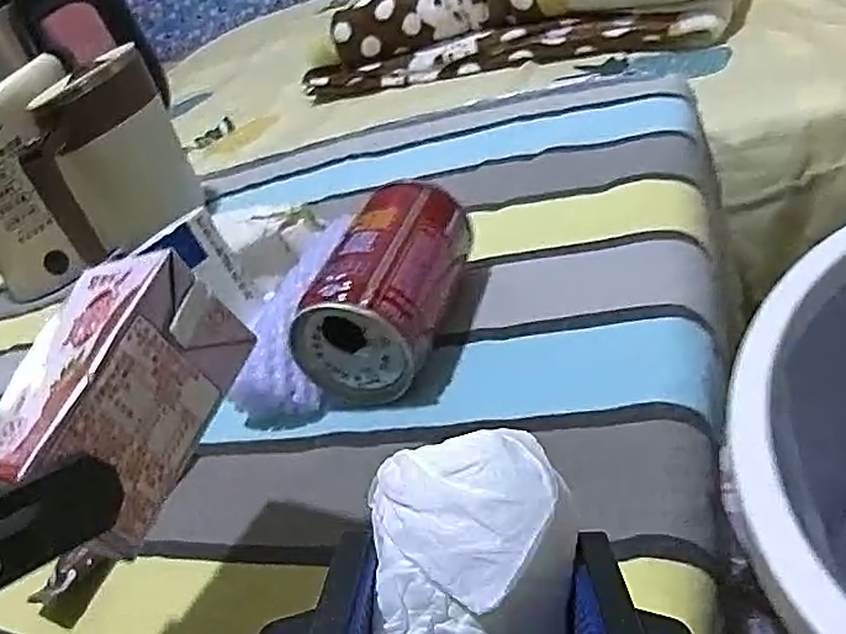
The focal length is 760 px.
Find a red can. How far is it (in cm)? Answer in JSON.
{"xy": [361, 327], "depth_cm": 26.3}
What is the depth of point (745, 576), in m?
0.21
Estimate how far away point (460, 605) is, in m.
0.10
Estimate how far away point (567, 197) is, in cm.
35.9
